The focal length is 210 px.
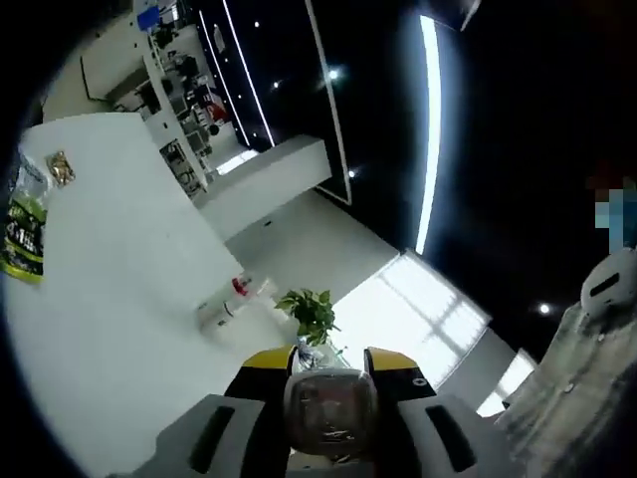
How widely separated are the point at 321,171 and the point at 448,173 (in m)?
1.949

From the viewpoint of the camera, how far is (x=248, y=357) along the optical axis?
0.485 meters

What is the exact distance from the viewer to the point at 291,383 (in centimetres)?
7.1

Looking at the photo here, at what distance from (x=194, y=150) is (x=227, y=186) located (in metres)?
1.409

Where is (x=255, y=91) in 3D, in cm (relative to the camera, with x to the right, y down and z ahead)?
(-171.2, -375.1, 361.5)

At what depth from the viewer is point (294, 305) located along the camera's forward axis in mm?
1248

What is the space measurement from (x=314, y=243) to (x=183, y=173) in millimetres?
3205

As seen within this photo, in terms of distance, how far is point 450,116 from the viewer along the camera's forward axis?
4.873ft

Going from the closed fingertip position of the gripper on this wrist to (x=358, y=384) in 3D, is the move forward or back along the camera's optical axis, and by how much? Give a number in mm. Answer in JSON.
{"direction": "back", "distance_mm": 55}

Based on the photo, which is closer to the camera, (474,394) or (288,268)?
(474,394)

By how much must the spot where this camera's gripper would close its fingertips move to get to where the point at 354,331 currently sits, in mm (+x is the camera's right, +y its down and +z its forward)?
(331, 944, 2395)

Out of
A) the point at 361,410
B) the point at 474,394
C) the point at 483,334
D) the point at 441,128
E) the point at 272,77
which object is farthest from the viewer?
the point at 272,77

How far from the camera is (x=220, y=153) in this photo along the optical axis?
15.523ft

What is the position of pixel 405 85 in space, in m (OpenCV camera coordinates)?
(0.850, -1.849, 1.667)

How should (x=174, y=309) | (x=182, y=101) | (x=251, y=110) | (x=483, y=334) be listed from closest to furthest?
(x=174, y=309) → (x=483, y=334) → (x=182, y=101) → (x=251, y=110)

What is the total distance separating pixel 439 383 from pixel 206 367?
8.594ft

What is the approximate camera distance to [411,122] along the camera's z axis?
6.471 ft

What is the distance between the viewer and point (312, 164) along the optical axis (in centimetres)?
303.1

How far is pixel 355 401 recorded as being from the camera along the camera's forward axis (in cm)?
6.2

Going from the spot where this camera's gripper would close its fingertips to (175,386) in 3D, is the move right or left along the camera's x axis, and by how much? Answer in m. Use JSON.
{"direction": "left", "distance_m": 0.199}

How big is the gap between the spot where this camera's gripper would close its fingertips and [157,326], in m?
0.286

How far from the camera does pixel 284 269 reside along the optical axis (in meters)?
3.185

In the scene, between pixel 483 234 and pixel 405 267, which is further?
pixel 405 267

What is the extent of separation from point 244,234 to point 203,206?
1374mm

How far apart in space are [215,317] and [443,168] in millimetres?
2435

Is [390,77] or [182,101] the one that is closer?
[390,77]

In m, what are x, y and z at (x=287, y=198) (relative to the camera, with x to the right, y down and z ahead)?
(-0.642, -0.825, 3.131)
